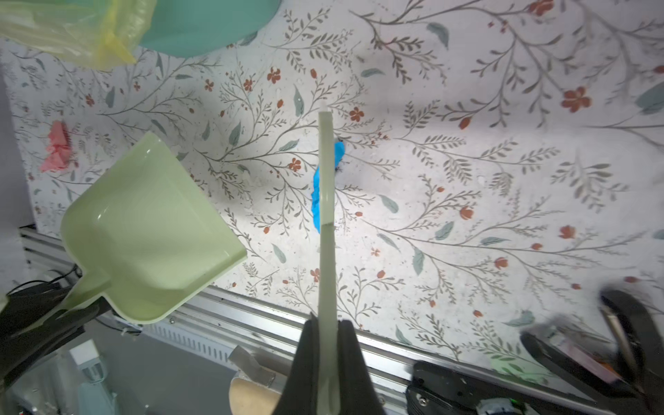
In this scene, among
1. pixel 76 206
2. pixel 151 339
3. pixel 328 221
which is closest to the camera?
pixel 328 221

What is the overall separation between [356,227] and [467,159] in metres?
0.128

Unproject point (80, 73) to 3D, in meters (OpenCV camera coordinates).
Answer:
(-0.389, -0.188, 0.361)

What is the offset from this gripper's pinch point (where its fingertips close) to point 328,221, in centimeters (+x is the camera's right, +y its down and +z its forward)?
(0.0, -4.0, 3.6)

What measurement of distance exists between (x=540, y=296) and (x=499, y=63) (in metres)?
0.205

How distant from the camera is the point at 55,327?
18.7 centimetres

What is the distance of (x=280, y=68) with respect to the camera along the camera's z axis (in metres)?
0.259

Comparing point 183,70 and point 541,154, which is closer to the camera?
point 541,154

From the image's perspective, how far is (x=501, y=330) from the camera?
23.9 cm

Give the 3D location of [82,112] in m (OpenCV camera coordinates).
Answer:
(-0.403, -0.136, 0.377)

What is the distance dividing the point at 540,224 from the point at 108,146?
0.580 metres

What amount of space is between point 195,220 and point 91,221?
0.094m

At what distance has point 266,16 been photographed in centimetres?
24.0

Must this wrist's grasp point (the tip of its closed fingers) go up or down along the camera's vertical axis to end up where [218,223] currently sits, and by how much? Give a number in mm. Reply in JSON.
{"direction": "up", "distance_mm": 32}

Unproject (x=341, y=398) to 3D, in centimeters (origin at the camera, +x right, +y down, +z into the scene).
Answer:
(0.3, 4.9, 6.2)

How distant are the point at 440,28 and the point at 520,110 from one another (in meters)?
0.097

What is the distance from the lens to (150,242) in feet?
0.730

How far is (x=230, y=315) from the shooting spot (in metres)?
0.358

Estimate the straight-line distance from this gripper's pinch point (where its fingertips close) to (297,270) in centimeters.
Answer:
21.5

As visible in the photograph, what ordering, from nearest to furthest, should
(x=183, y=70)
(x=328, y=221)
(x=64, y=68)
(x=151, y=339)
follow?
1. (x=328, y=221)
2. (x=183, y=70)
3. (x=64, y=68)
4. (x=151, y=339)

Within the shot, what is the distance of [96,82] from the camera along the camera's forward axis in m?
0.354

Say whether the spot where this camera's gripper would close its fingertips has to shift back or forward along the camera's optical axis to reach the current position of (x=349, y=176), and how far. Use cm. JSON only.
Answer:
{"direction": "forward", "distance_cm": 16.4}

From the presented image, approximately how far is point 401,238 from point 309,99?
174 millimetres

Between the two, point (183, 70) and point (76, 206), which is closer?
point (76, 206)

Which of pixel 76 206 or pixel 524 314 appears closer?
pixel 76 206

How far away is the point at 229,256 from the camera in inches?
8.48

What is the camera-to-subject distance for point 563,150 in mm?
196
